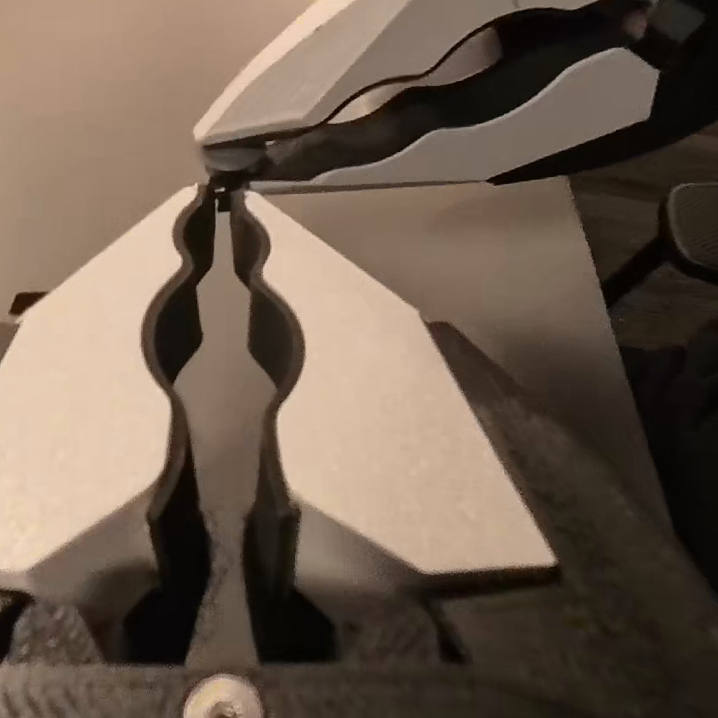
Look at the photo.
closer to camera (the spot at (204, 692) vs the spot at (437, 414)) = the spot at (204, 692)
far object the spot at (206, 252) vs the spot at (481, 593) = the spot at (206, 252)
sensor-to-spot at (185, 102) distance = 233 mm
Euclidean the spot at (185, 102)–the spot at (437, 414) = 194 mm
